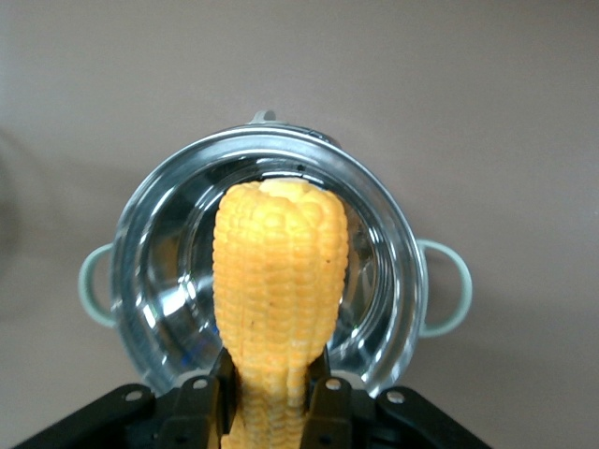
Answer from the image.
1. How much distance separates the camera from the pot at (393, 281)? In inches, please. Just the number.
10.6
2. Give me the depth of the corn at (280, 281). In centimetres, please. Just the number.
11.7
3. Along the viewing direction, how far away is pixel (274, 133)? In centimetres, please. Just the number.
25.9
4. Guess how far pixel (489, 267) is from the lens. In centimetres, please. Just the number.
37.3
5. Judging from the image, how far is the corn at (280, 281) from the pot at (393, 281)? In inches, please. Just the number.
6.8
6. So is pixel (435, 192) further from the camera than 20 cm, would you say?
Yes.
